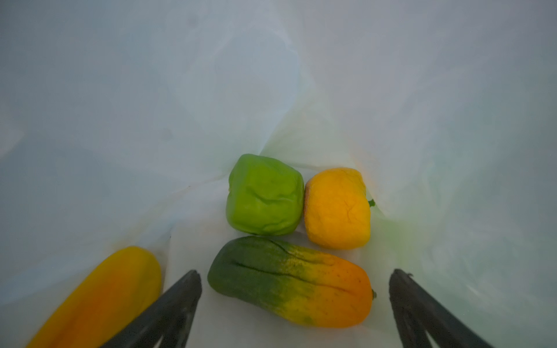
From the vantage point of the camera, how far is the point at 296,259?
0.139m

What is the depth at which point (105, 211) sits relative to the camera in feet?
0.746

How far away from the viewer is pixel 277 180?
167 mm

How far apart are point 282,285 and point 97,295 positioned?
137mm

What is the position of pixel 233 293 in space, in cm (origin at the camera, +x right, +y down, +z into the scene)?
(-4.2, 8.2, 13.6)

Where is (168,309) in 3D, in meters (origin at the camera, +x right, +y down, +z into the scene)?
(-0.046, 0.048, 0.071)

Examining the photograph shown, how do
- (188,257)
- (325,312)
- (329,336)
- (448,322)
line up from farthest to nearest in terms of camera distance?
(188,257) → (329,336) → (325,312) → (448,322)

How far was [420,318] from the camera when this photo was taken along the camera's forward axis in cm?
7.3

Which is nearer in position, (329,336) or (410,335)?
(410,335)

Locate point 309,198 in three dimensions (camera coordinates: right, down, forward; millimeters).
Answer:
(14, 24, 170)

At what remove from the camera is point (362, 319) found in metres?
0.129

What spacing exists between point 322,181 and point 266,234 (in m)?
0.065

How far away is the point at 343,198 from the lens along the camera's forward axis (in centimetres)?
16.1

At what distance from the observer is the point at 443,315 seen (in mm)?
65

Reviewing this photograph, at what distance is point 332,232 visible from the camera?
15.7 centimetres

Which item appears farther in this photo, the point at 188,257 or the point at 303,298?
the point at 188,257

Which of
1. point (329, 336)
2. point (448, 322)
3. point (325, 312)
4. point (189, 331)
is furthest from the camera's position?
point (329, 336)

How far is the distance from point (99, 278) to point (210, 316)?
8.9 centimetres

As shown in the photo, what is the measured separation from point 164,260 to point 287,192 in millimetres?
141

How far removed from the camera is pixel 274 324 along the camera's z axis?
16.0cm

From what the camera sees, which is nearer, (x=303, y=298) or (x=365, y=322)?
(x=303, y=298)

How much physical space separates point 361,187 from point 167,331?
5.94 inches

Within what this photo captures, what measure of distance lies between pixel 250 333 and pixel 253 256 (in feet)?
0.217
